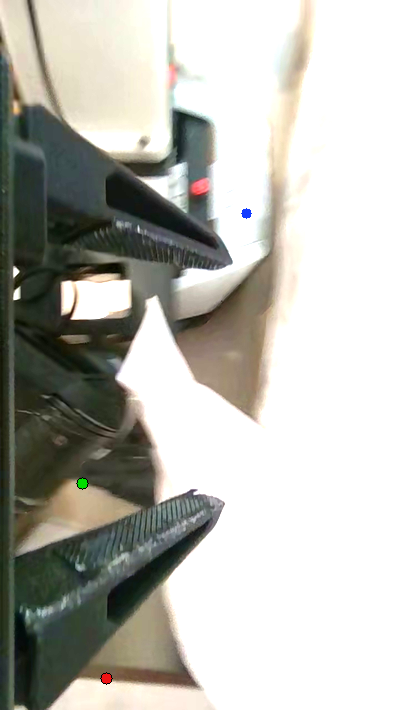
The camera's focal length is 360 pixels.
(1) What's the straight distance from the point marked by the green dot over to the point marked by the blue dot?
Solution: 71.1cm
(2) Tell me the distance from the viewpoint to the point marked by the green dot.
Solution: 86.4cm
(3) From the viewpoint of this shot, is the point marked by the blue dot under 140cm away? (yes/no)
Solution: Yes
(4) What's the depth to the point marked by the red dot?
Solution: 36.6cm
